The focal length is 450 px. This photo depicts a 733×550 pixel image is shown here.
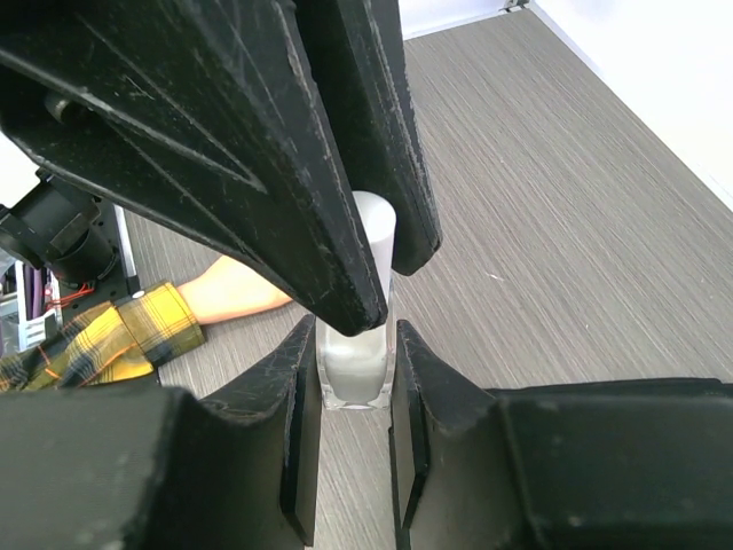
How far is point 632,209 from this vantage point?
1.832 feet

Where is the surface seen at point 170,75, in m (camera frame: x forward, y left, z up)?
(0.064, 0.029, 0.029)

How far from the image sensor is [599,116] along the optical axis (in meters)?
0.637

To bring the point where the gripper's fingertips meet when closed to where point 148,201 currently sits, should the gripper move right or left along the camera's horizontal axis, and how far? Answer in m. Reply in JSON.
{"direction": "left", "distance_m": 0.040}

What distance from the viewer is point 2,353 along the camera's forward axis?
46.1cm

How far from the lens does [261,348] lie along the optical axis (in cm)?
46.7

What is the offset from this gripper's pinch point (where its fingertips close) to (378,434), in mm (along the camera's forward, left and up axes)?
(278, -13, -135)

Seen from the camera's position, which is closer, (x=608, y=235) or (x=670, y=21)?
(x=608, y=235)

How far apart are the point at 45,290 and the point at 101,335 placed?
0.147m

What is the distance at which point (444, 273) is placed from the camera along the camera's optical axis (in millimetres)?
511

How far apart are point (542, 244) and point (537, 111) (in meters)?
0.228

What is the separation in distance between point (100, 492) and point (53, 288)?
0.570 m

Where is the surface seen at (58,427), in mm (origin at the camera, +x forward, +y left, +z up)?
(32, 22, -11)

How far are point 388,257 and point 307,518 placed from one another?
2.33 inches

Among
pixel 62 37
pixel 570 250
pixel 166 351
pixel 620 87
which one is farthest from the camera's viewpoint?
pixel 620 87

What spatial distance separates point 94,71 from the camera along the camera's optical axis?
0.069 meters

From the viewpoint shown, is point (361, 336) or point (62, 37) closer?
point (62, 37)

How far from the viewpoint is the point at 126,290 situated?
488mm

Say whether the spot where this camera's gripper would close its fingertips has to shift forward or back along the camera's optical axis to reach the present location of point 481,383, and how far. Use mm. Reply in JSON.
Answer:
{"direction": "forward", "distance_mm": 302}

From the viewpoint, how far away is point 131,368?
0.435m

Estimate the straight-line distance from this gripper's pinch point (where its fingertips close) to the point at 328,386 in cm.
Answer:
3.0

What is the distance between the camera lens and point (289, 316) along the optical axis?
48.5 centimetres

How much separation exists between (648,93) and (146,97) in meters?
0.767

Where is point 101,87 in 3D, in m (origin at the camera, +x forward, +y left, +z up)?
(0.068, 0.041, 0.029)

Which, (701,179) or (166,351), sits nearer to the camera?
(166,351)

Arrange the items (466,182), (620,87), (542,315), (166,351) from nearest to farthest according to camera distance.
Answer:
(166,351) < (542,315) < (466,182) < (620,87)

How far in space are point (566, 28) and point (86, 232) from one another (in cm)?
77.7
